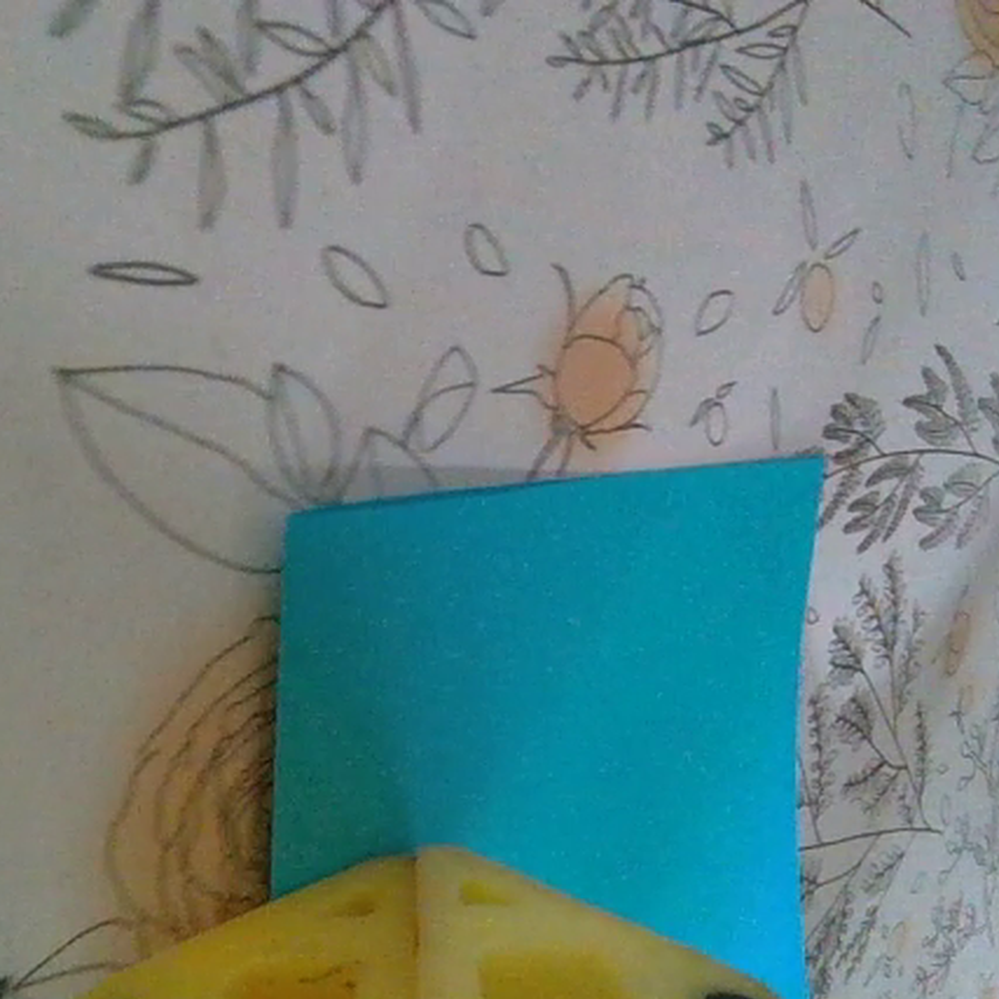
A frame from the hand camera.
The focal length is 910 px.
> Quick sanity check: is the fern-print table cover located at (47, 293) closer than 90 millimetres to the end effector tips?
yes
> Determine the axial distance between the fingertips and the teal paper sheet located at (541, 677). Report lengths in mm. Leave out the unit.
14
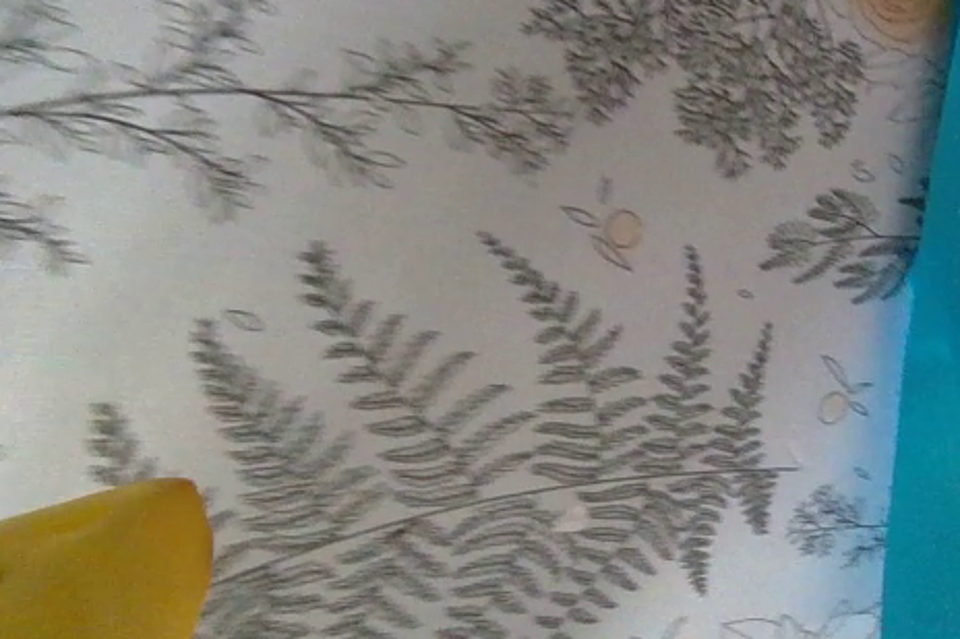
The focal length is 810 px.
> Quick sanity check: is the fern-print table cover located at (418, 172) closer than 40 millimetres to the end effector tips?
no
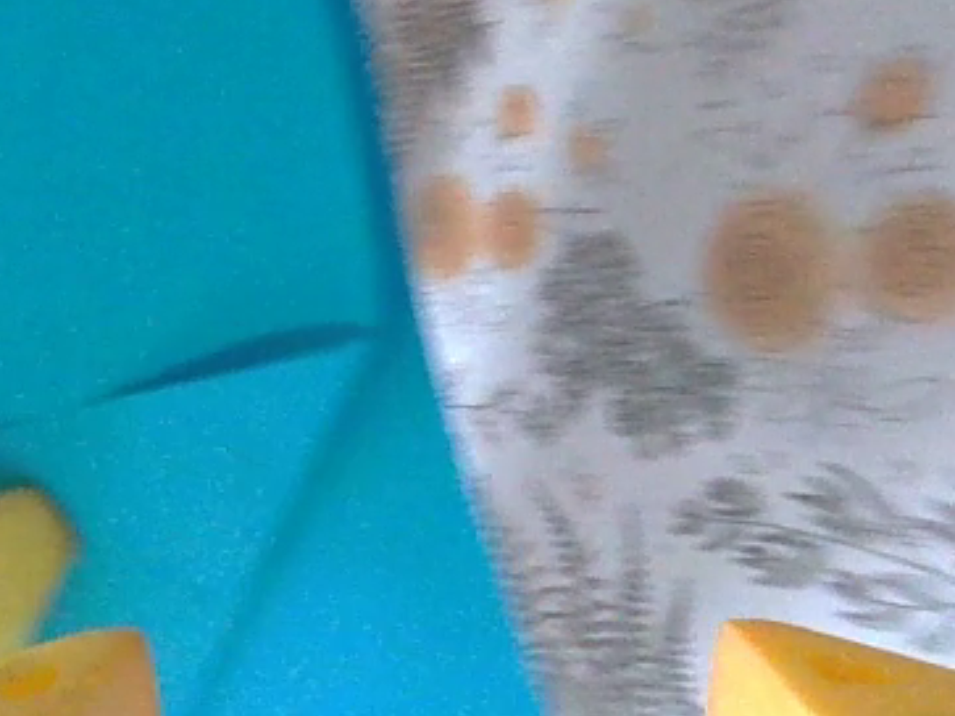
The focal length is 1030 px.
> Quick sanity check: is the teal paper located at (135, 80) closer than 200 millimetres to the end effector tips?
yes
